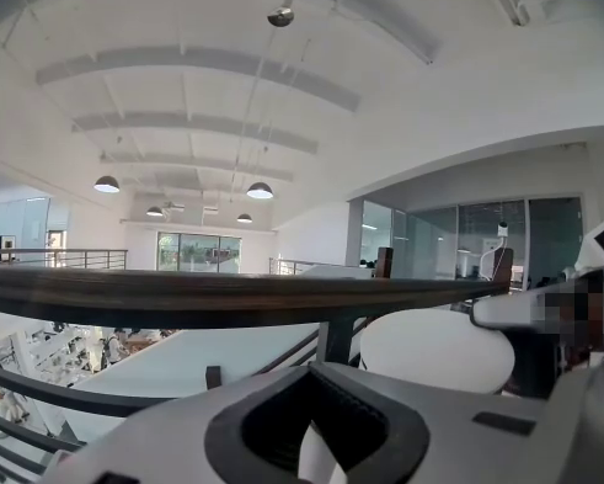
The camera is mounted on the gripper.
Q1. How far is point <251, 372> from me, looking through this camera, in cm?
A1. around 162.2 centimetres

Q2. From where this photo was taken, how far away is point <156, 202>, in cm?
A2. around 492.9 centimetres

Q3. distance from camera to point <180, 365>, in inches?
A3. around 53.2 inches

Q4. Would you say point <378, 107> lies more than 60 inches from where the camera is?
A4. yes

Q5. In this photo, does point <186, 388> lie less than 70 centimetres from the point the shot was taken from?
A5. no

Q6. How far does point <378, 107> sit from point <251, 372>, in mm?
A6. around 3787 millimetres

